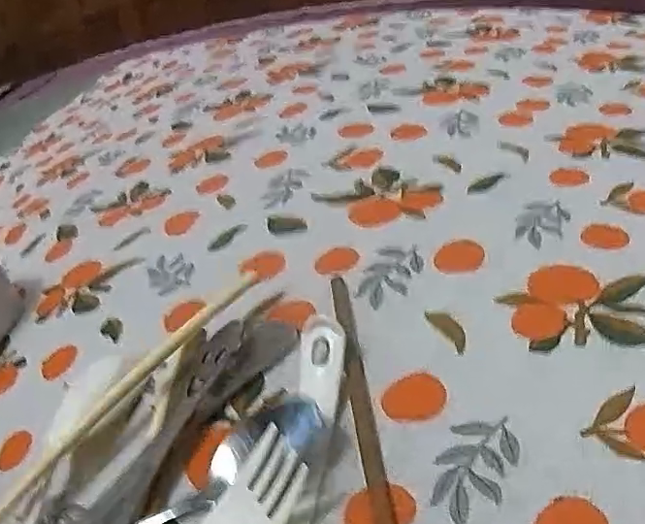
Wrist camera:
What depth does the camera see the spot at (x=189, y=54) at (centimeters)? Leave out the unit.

67.2

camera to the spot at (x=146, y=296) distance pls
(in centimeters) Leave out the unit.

27.9

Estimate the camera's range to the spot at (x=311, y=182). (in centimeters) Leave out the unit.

32.2

